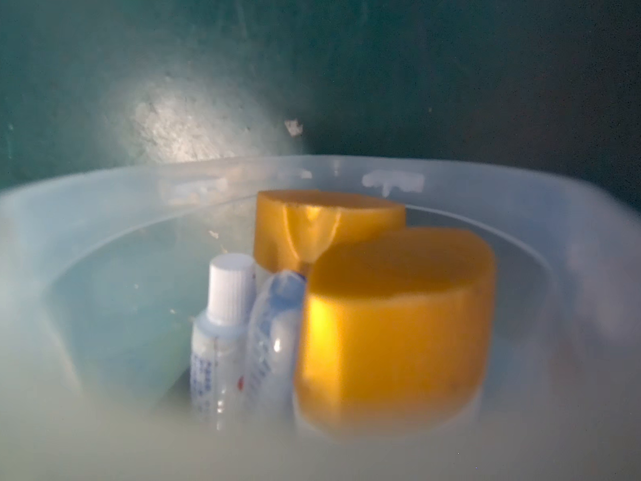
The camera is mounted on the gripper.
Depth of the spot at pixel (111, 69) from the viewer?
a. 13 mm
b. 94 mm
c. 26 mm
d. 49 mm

b. 94 mm

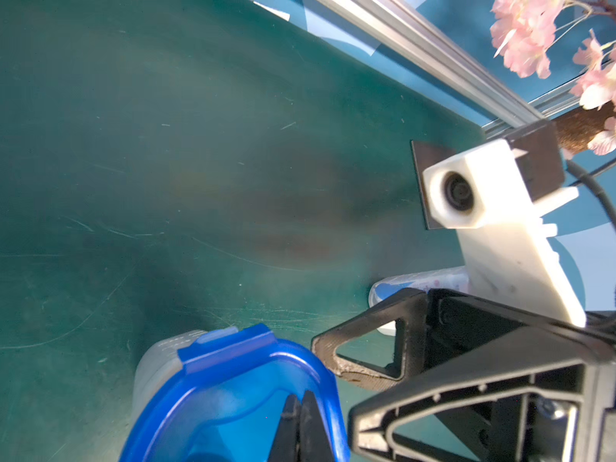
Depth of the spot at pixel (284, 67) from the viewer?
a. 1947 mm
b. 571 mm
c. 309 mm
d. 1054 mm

c. 309 mm

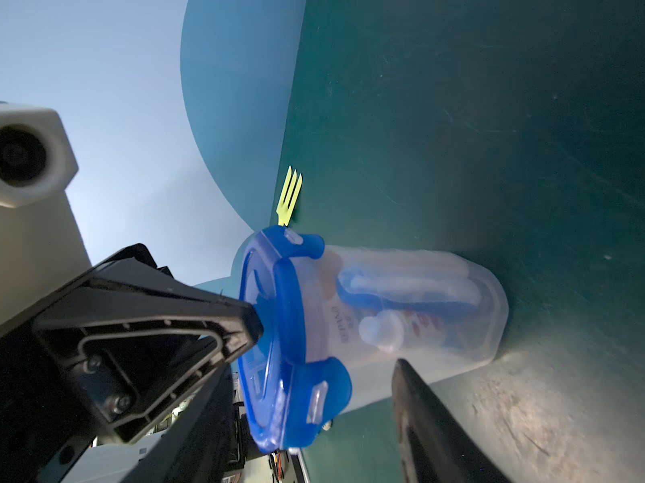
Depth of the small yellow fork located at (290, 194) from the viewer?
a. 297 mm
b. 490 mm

b. 490 mm

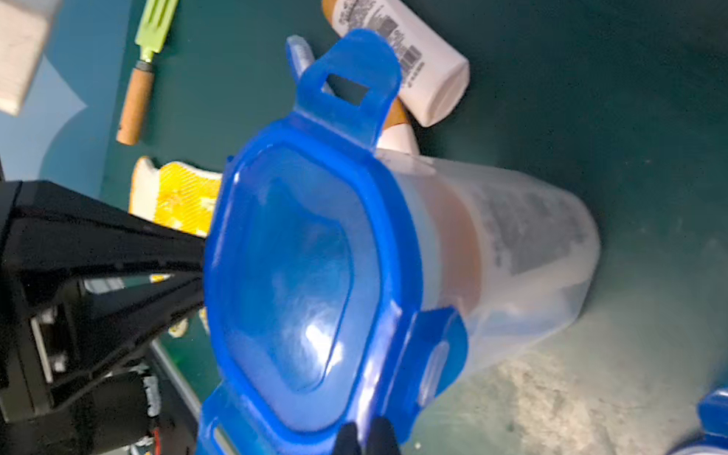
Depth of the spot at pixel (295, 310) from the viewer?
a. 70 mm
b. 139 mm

b. 139 mm

